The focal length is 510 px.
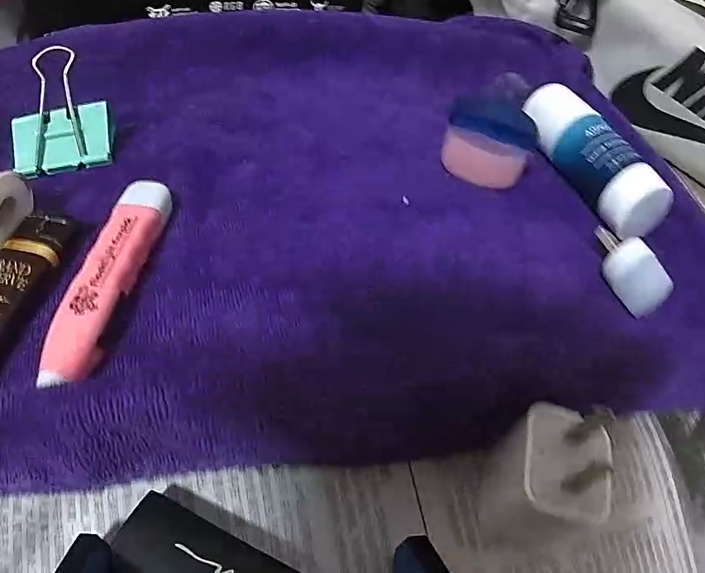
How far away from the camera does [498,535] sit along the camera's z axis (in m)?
0.118

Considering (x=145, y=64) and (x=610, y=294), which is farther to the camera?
(x=145, y=64)

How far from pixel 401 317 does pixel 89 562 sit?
11.0 cm

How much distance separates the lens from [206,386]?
0.309 ft

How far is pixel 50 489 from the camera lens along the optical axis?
102 mm

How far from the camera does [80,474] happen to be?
0.100 metres

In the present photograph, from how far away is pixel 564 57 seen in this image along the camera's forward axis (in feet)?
0.834

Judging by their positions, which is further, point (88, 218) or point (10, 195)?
point (88, 218)

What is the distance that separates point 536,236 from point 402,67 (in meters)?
0.119

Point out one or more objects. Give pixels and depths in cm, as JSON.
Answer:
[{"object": "pink highlighter", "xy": [104, 285], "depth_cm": 13.0}, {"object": "blue lid", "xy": [484, 140], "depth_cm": 19.0}, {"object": "mint binder clip", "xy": [64, 137], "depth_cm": 17.4}, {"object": "white charger plug", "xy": [567, 466], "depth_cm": 10.9}, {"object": "small white cap", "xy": [636, 274], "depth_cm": 17.0}, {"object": "purple towel", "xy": [303, 301], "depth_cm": 15.2}]

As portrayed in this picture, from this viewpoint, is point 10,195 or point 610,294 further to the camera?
point 610,294

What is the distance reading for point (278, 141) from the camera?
8.06 inches

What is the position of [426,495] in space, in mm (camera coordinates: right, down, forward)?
(21, 54, 125)

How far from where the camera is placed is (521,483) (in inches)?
4.18

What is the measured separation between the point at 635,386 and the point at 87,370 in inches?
6.77

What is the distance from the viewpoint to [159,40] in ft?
0.705

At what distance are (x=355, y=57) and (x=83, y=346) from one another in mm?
201

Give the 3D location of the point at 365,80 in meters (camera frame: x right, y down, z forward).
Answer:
(0.011, -0.107, 0.249)
